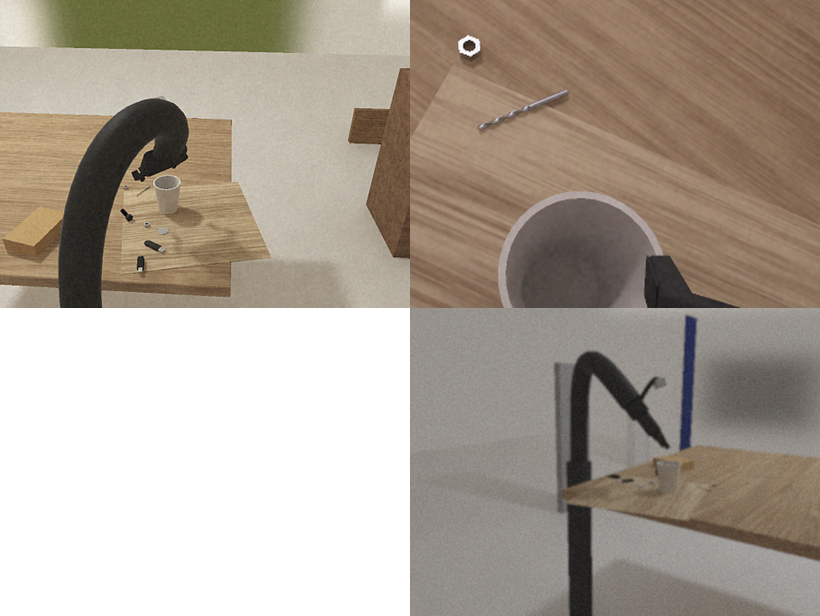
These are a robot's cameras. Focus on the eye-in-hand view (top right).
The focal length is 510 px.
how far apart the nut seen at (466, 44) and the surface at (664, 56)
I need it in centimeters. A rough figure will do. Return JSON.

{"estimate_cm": 13}

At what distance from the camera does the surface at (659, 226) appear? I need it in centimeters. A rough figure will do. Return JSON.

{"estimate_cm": 30}

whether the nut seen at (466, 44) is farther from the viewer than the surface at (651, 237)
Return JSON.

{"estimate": true}

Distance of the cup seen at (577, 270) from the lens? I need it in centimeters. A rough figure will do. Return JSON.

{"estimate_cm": 28}

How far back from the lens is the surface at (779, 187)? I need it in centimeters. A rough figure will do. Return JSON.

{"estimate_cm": 33}

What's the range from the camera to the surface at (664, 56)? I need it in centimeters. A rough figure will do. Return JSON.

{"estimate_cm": 34}

